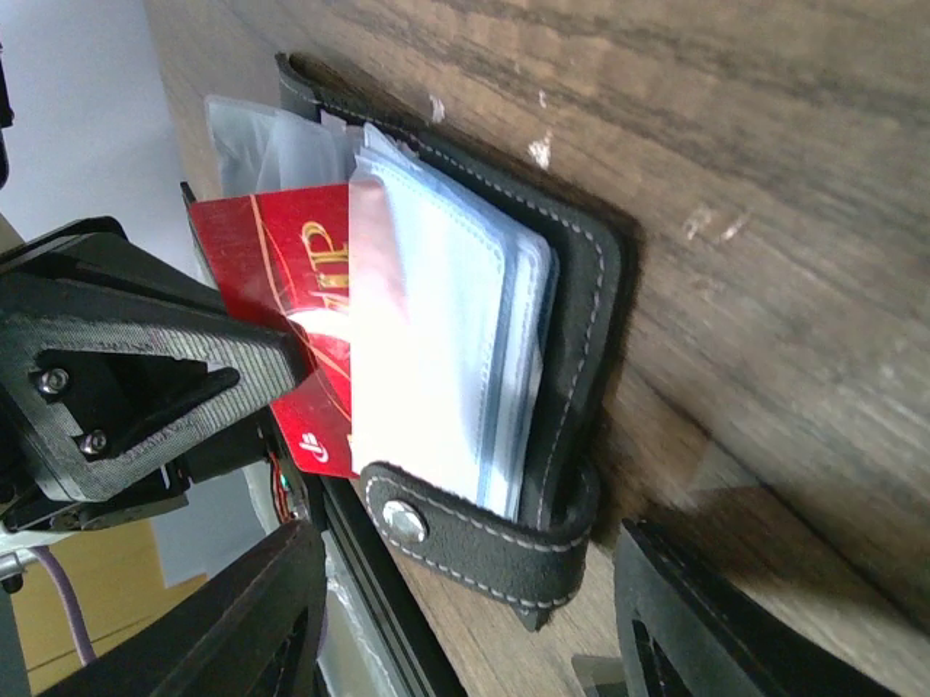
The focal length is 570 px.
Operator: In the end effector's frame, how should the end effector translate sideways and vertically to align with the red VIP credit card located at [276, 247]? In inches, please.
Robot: left: 1.8, then up: 1.4
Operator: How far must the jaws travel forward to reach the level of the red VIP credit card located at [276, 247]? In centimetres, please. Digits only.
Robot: 6.0
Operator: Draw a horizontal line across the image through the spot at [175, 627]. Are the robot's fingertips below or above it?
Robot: above
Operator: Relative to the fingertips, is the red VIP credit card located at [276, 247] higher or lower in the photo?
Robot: higher
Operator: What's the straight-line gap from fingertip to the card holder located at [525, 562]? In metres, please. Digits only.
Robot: 0.013
